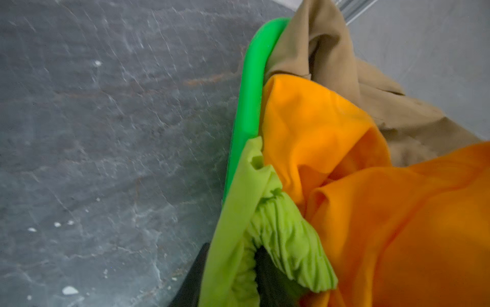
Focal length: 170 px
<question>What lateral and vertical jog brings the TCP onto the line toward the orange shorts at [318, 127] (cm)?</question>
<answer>right 6.2 centimeters; up 4.8 centimeters</answer>
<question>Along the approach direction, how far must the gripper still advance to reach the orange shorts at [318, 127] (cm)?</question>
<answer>5.6 centimeters</answer>
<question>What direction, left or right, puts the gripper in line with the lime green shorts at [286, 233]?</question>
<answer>right</answer>
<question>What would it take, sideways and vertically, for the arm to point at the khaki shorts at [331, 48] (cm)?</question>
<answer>right 9.4 centimeters; up 9.8 centimeters</answer>
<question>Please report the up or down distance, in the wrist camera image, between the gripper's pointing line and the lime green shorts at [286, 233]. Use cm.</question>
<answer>up 2.1 centimeters</answer>
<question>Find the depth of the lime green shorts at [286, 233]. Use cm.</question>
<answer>8.0 centimeters</answer>
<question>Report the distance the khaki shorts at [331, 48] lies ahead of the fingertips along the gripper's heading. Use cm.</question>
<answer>12.4 centimeters</answer>
